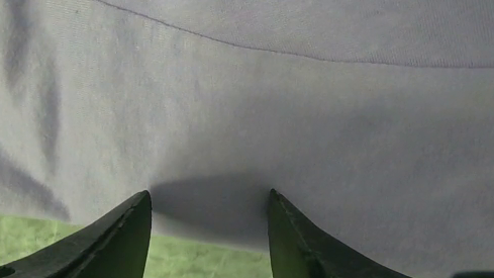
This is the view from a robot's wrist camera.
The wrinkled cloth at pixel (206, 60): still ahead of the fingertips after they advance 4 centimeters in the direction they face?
no
